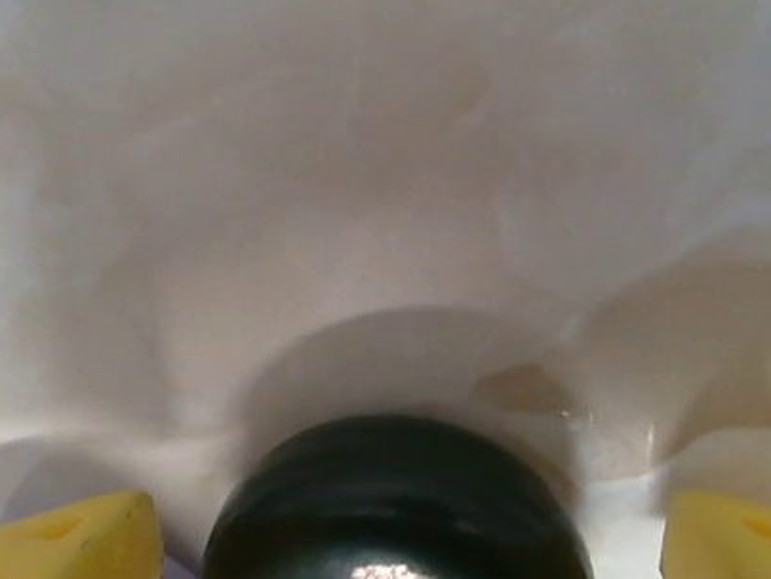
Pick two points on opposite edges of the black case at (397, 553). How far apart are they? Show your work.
Real size ≈ 4.7 cm
Endpoints: (204, 553), (587, 553)
Size in pixels = 587 − 204 = 383 px
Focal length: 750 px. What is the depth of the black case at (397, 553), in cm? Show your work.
Depth = focal length × real size / size in pixels = 750 × 4.7 / 383 = 9.2 cm
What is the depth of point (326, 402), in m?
0.099
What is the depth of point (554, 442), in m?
0.097
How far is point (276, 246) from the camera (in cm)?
9.2
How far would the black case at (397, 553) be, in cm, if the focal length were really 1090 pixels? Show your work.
Depth = focal length × real size / size in pixels = 1090 × 4.7 / 383 = 13.4 cm
